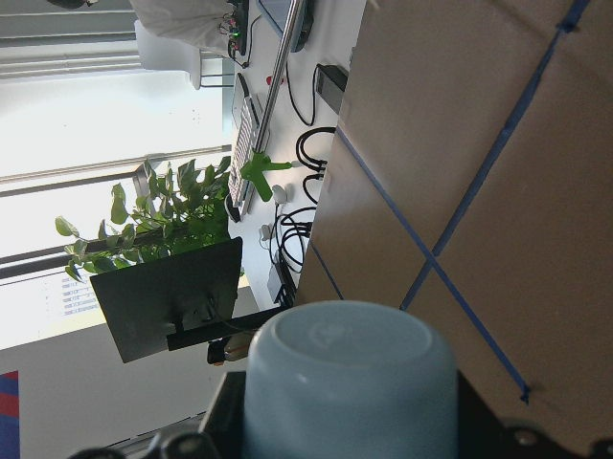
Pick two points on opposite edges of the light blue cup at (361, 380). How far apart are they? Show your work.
True span: about 5.8 cm
Opposite edges: (246, 380), (456, 380)
Apparent span = 456 - 246 = 210 px
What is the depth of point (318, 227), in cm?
74.5
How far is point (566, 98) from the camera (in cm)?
30.6
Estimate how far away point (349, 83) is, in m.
0.559
